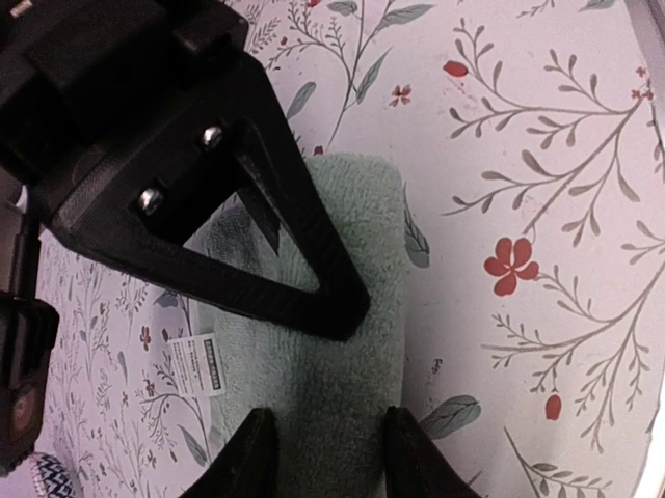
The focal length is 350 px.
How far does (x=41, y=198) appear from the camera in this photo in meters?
0.06

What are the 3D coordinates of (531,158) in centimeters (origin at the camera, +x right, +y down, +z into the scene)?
(6.8, -2.9, 10.4)

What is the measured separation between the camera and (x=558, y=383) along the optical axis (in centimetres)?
8.9

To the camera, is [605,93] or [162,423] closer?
[605,93]

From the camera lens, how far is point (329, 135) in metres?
0.15

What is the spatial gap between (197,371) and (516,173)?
6.94 inches

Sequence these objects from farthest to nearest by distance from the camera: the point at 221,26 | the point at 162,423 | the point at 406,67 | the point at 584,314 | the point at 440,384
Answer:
the point at 162,423 > the point at 406,67 > the point at 440,384 > the point at 584,314 > the point at 221,26

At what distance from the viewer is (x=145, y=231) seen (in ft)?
0.23

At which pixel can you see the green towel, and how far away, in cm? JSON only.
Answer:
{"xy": [364, 209], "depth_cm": 9.7}

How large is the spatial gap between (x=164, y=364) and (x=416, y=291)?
6.66 inches

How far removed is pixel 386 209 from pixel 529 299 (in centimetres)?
5.5

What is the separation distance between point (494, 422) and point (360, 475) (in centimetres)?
5.0

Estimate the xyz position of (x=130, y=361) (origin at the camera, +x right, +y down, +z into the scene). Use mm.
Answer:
(-150, 89, 229)

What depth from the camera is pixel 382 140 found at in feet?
0.45

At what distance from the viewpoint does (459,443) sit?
0.10 m

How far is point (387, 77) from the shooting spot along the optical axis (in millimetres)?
141

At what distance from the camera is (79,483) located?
30.7 cm

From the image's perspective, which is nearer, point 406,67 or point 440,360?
point 440,360
